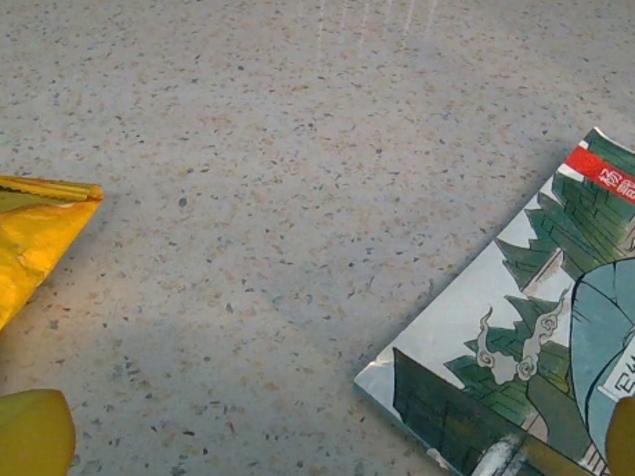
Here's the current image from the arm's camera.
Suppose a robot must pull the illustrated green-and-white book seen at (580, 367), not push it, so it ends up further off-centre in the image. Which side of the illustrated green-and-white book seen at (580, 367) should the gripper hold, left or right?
Right
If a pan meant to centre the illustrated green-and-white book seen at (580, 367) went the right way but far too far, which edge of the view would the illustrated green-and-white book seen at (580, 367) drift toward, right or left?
Left
